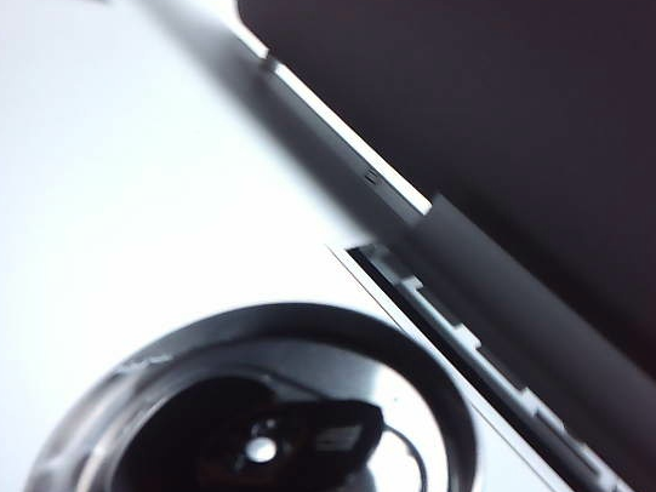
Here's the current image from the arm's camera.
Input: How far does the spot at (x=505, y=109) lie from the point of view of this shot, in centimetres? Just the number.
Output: 47.1
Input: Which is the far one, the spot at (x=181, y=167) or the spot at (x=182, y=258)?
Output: spot at (x=181, y=167)
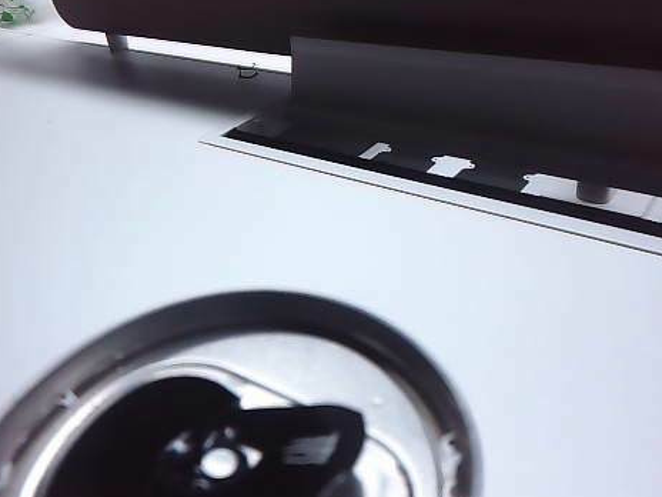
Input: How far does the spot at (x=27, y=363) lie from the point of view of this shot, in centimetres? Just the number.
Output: 30.3
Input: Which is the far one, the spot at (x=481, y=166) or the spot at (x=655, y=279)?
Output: spot at (x=481, y=166)
